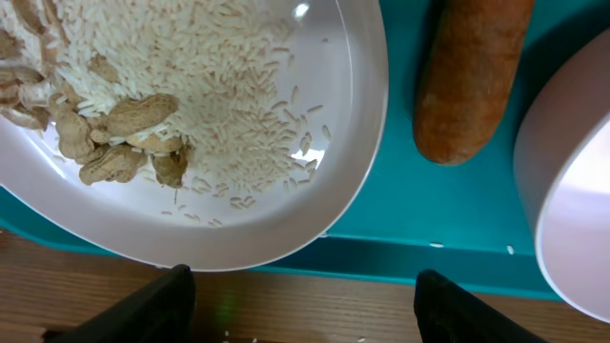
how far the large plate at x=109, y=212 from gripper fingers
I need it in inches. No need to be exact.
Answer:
The gap is 5 in.
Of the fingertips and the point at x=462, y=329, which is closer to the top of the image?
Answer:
The fingertips are closer to the top edge than the point at x=462, y=329.
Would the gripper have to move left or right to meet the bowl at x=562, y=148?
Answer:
Going by the photo, right.
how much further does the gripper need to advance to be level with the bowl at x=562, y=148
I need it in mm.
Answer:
8 mm forward.
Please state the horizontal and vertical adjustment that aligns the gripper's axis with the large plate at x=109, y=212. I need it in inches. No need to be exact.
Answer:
You'd move 4 in left and 1 in down.
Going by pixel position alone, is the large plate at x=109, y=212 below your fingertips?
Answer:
No.
